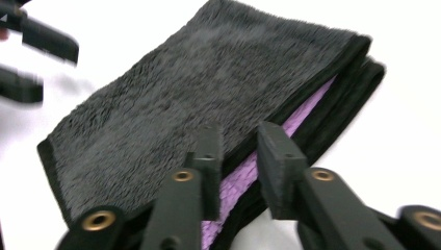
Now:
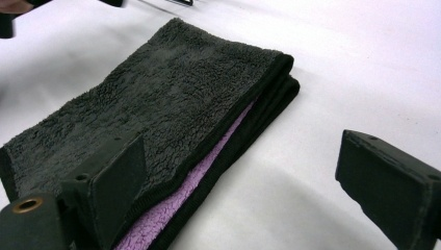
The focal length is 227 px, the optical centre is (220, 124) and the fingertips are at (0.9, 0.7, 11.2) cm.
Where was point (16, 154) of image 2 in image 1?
[57, 143]
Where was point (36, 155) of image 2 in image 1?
[77, 145]
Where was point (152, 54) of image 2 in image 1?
[192, 34]
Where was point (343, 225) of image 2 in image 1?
out of view
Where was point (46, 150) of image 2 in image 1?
[85, 139]
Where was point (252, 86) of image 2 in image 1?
[320, 71]
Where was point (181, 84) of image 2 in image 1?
[229, 67]
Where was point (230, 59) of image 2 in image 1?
[286, 39]
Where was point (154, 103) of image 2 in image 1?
[199, 88]
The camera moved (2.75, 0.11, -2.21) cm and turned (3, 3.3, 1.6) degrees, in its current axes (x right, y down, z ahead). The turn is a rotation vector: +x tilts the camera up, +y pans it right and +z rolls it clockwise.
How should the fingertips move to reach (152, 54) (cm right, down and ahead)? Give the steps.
Match in image 1: (192, 34)
Lens distortion: small
Without the rotation = (192, 34) rotated by (-3, -3.3, -1.6) degrees = (177, 48)
Disparity in x = 177 − 152 = 25 px
Pixels from centre = 177 − 220 = -43 px
Depth = (focal length × move right − pixels from centre × move ahead) / disparity = (227 × 2.75 − (-43) × (-2.21)) / 25 = (624.25 − 95.03) / 25 = 529.22 / 25 = 21.2 cm
Right of the camera = (x − centre x) × depth / focal length = (152 − 220) × 21.2 / 227 = -6.4 cm
Down from the camera = (y − centre y) × depth / focal length = (54 − 124) × 21.2 / 227 = -6.5 cm
Offset = (right, down, depth) − fingertips = (-6.4, -6.5, 21.2) − (0.9, 0.7, 11.2) = (-7.3, -7.2, 10.0) cm
Between the fingers? no
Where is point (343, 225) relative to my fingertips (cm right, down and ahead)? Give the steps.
Match in image 1: out of view, so can't triangulate
Depth by eye ≈ 11.8 cm
Right of the camera = (x − centre x) × depth / focal length = (343 − 220) × 11.8 / 227 = 6.4 cm
Down from the camera = (y − centre y) × depth / focal length = (225 − 124) × 11.8 / 227 = 5.3 cm
Offset = (right, down, depth) − fingertips = (6.4, 5.3, 11.8) − (0.9, 0.7, 11.2) = (5.5, 4.6, 0.6) cm
Between the fingers? no
